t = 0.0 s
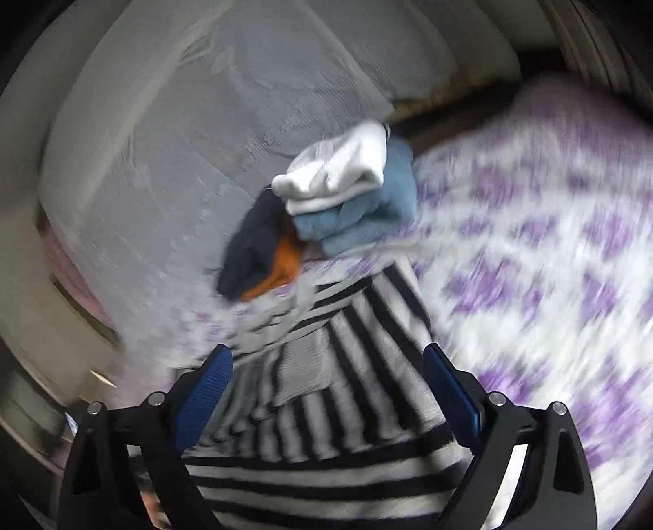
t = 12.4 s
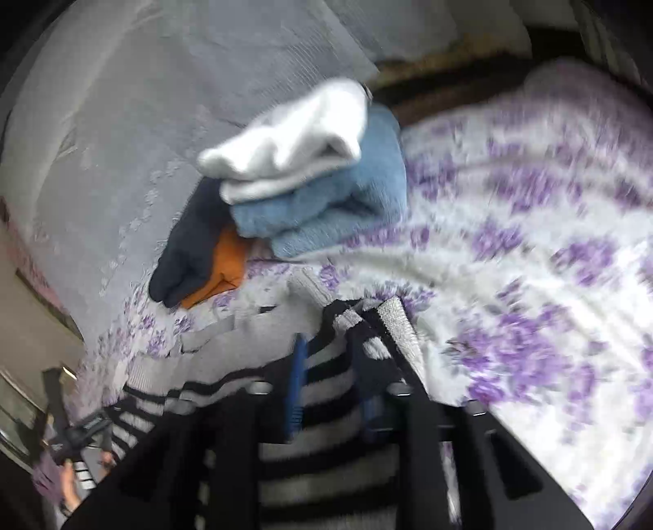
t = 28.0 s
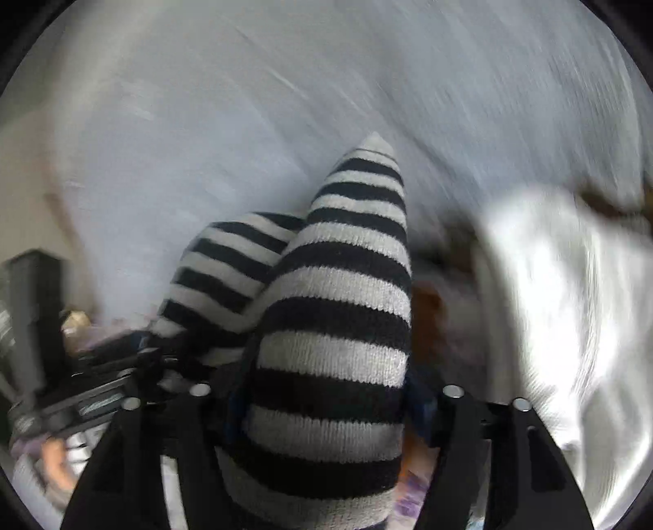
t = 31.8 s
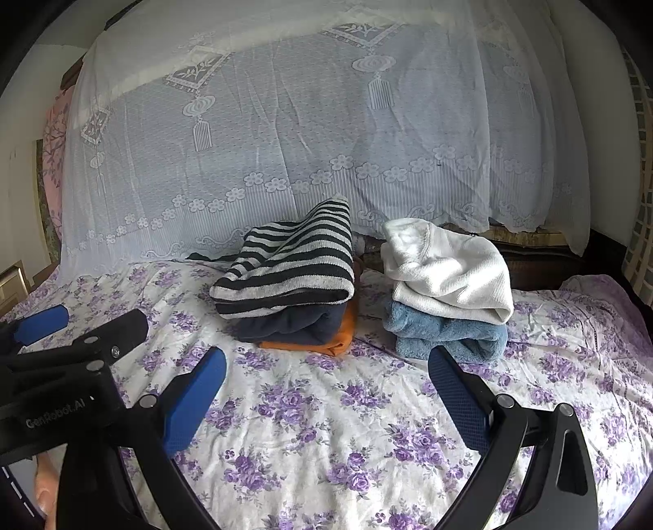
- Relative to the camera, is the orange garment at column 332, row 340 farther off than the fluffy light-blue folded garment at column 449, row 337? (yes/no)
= yes
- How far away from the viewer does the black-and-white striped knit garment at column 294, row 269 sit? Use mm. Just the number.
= 287
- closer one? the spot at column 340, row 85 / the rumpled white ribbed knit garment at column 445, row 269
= rumpled white ribbed knit garment at column 445, row 269
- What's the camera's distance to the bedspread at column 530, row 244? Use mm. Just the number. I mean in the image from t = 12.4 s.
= 133
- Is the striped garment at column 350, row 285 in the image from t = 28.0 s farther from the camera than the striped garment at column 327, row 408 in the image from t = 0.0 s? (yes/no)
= no
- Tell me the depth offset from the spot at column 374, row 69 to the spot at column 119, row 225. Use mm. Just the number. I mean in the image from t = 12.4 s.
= 226
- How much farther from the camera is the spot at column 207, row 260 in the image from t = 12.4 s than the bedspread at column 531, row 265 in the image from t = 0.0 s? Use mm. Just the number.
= 121
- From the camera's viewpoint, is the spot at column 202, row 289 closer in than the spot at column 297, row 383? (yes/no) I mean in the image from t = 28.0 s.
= no
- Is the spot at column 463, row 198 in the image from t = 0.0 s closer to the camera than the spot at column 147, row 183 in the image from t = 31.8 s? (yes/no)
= yes
